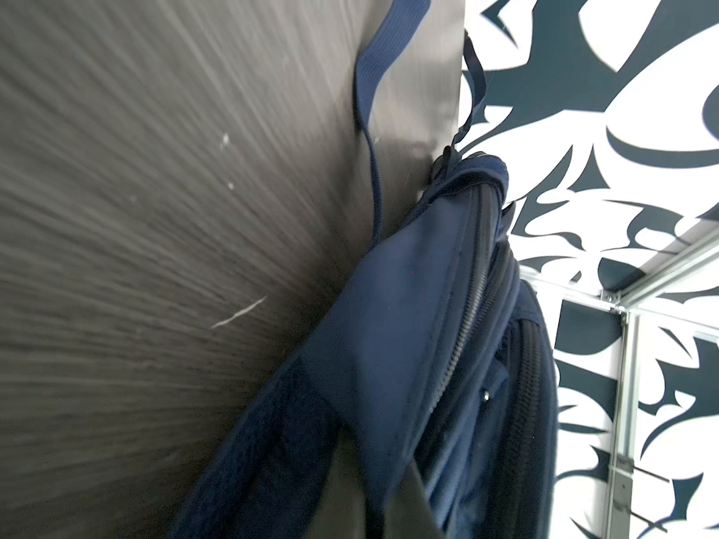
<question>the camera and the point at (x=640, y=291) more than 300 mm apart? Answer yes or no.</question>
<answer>Yes</answer>
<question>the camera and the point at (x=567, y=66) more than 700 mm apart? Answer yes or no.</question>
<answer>No</answer>
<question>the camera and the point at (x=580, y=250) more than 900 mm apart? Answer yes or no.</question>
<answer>No</answer>
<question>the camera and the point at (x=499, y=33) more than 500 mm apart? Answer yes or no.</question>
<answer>No</answer>
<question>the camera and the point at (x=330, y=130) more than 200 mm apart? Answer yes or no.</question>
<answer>No</answer>
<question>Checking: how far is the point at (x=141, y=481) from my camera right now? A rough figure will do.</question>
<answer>4 in</answer>
